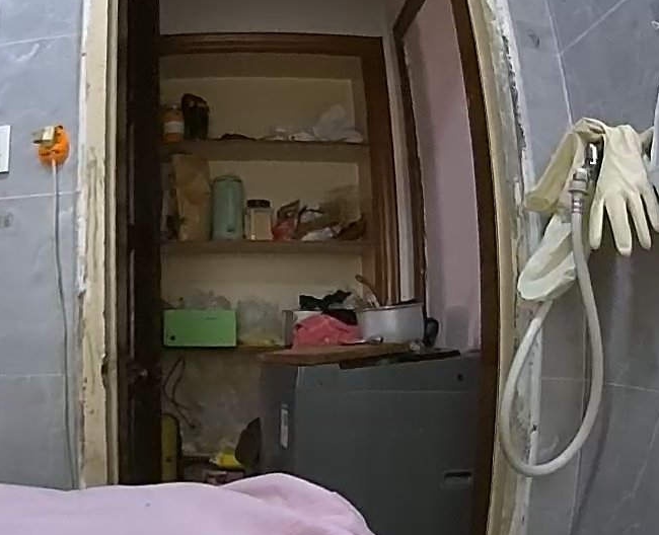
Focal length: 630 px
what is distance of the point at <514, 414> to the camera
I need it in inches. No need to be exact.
I'd say 40 in.
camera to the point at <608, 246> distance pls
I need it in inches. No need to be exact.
Roughly 38 in from the viewpoint.
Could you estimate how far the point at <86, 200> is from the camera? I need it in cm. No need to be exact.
Roughly 96 cm.
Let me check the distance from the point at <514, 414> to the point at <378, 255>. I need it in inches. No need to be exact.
They're about 53 in apart.
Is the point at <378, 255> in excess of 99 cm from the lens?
Yes
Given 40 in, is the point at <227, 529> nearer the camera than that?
Yes
